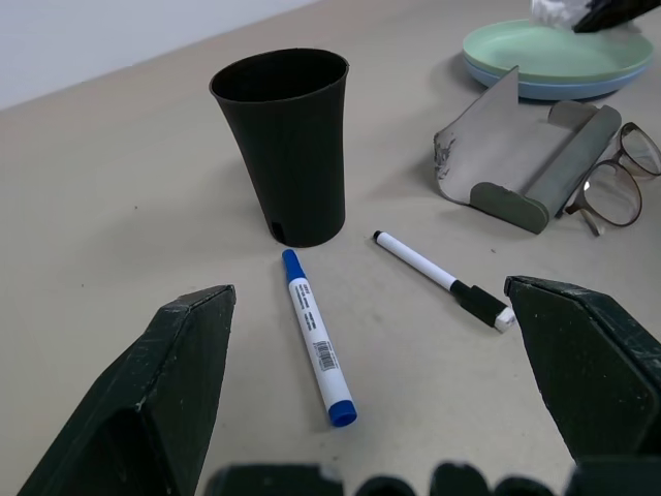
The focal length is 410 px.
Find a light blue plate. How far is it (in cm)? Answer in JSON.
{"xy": [529, 90], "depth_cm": 35.5}
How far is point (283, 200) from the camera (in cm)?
24.1
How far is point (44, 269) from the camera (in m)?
0.27
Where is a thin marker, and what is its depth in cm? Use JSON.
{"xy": [473, 299], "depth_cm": 21.3}
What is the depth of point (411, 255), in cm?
24.0
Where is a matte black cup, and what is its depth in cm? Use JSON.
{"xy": [304, 140], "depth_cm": 21.3}
